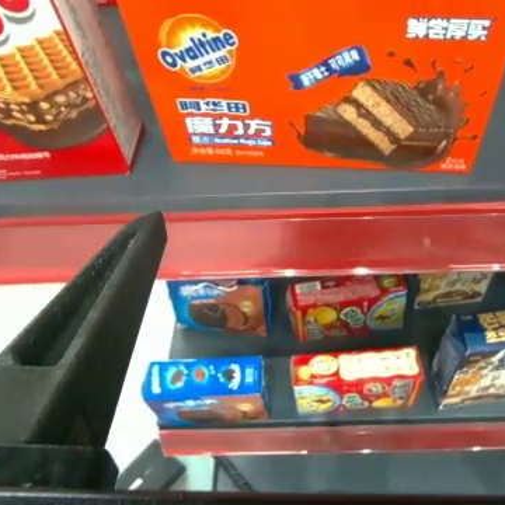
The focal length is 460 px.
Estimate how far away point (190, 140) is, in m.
0.257
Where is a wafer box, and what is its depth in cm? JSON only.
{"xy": [6, 72], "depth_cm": 21.2}
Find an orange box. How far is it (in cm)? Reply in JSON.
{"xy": [317, 83], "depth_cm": 21.8}
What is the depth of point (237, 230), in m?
0.252
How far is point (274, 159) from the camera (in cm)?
26.2
